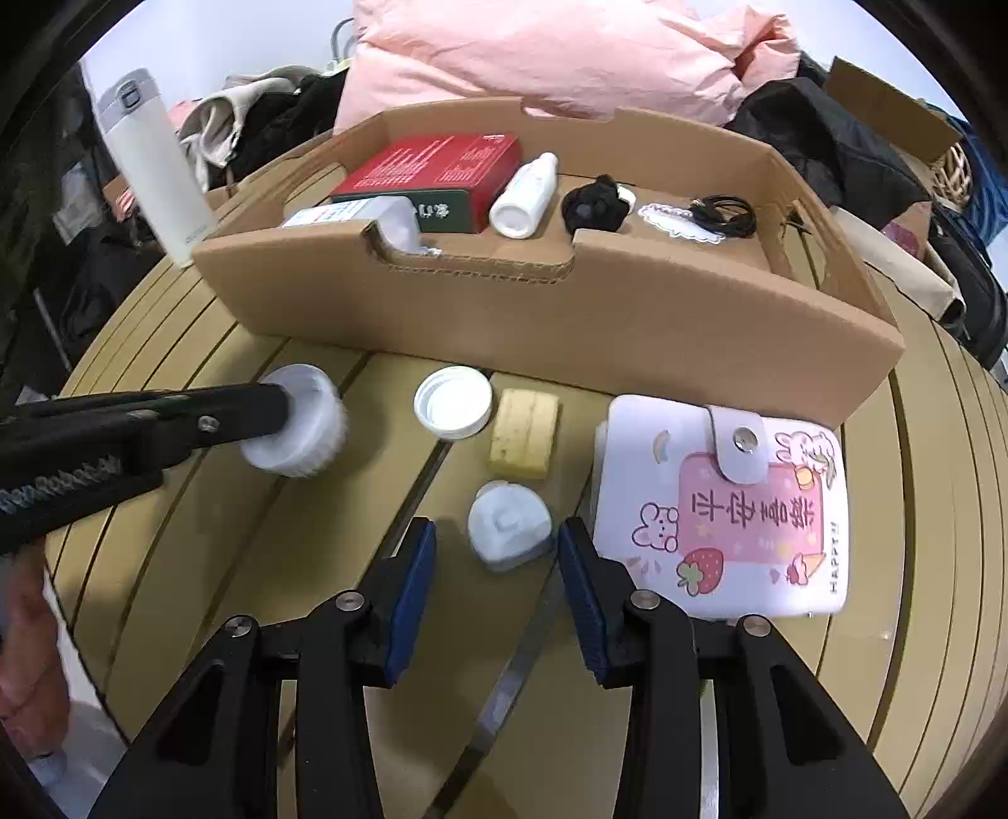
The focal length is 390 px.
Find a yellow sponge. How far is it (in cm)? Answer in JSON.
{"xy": [524, 432], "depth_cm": 13.4}
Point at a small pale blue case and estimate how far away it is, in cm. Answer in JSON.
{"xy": [509, 523], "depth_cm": 11.8}
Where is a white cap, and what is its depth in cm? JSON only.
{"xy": [452, 401], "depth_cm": 14.4}
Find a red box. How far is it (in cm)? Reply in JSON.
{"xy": [440, 167], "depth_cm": 19.9}
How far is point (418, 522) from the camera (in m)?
0.11
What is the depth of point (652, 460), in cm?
11.7
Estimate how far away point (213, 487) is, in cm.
14.3
